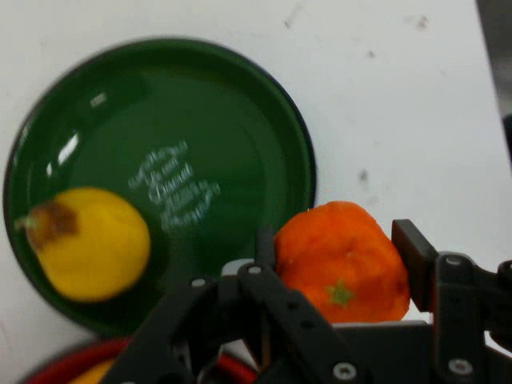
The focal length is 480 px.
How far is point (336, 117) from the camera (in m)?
0.37
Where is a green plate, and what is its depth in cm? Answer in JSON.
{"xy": [173, 124], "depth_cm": 37.9}
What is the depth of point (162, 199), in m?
0.37
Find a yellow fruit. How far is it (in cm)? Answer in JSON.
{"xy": [88, 238], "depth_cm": 29.3}
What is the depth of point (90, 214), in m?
0.30
